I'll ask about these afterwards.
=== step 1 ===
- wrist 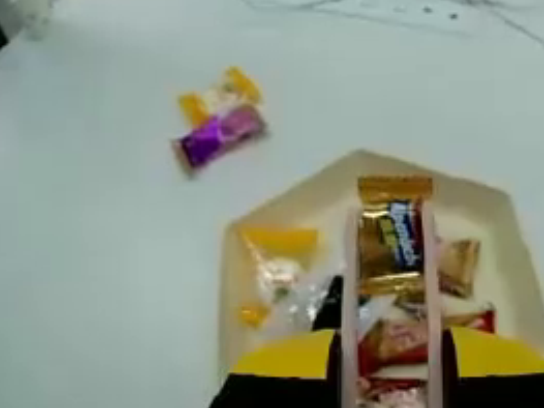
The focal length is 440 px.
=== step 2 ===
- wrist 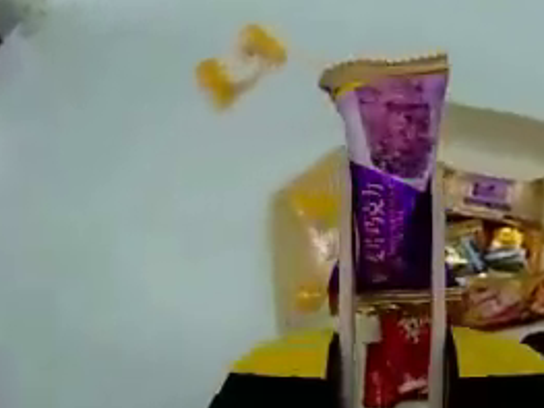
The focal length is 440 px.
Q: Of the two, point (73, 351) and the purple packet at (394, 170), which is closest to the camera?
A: purple packet at (394, 170)
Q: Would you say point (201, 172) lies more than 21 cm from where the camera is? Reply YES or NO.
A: YES
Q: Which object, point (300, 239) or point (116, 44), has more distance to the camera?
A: point (116, 44)
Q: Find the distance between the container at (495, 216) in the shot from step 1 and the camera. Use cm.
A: 26.8
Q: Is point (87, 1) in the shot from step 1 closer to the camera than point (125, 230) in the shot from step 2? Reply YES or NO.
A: NO
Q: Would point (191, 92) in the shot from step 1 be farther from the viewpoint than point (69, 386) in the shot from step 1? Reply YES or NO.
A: YES
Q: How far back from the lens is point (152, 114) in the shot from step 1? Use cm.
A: 44.3
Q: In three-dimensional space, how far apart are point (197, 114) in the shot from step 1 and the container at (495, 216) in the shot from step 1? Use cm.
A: 27.3
